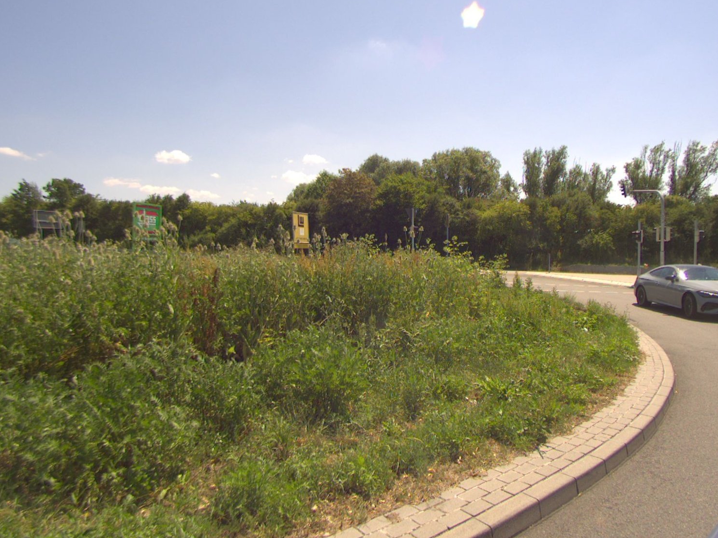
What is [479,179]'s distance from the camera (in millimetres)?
61022

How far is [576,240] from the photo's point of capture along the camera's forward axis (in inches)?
1961

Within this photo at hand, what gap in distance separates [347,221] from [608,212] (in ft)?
92.7

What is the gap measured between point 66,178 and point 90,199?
313 inches

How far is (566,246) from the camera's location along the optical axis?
166 ft

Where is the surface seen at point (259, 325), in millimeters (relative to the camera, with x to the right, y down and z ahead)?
(-1182, 650, 5728)

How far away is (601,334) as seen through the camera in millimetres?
9312

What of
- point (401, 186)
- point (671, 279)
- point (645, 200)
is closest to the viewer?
point (671, 279)

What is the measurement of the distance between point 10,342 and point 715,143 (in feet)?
227

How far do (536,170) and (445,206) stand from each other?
50.9 feet

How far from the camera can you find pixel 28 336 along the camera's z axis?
13.7ft

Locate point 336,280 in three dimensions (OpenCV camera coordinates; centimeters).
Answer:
(-33, 16, 694)

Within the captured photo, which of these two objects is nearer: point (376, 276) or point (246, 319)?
point (246, 319)

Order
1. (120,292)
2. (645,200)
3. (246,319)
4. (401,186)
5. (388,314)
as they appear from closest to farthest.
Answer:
(120,292), (246,319), (388,314), (401,186), (645,200)

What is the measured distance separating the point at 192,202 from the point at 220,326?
63419mm

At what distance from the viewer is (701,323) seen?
12.0 m

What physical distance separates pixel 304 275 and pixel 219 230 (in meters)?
57.1

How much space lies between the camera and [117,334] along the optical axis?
4.34m

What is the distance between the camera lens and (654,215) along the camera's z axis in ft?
163

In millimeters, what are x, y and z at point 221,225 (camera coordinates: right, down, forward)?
(-17463, -5303, 61536)

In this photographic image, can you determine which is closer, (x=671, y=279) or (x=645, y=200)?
(x=671, y=279)

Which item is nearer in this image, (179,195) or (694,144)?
(694,144)

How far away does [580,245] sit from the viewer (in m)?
49.1
